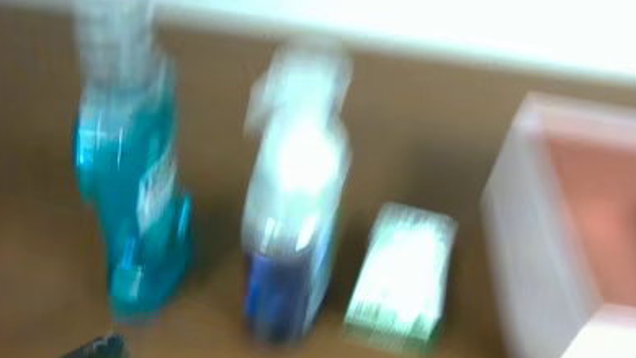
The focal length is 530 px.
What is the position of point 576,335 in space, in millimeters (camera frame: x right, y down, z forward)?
(128, 78, 247)

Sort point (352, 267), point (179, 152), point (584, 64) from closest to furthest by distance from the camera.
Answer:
point (352, 267), point (179, 152), point (584, 64)

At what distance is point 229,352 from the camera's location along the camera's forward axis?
1.036 feet

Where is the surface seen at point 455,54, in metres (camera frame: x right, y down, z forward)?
(0.170, -0.153, 0.636)

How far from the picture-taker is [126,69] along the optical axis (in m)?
0.248

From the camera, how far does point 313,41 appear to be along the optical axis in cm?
61.9

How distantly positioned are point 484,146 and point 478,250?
142 mm

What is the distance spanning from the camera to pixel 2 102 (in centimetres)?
47.5

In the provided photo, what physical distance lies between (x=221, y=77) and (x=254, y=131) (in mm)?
94

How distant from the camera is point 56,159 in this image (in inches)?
16.88

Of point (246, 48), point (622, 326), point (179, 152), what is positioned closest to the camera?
point (622, 326)

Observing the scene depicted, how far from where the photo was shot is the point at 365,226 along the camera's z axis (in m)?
0.400

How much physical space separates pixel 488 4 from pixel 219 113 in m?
0.340

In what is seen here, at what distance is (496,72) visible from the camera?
24.04 inches

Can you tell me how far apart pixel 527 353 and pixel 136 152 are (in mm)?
245

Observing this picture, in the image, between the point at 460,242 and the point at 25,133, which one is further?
the point at 25,133

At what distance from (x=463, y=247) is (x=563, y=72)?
36.2cm

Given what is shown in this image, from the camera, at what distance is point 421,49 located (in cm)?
63.3

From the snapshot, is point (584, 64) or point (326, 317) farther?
point (584, 64)

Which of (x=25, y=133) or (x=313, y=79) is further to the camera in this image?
(x=25, y=133)

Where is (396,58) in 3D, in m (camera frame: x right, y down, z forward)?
(0.092, -0.141, 0.611)

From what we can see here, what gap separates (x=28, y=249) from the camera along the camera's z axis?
1.189 feet

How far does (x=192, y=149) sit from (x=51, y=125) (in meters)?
0.113
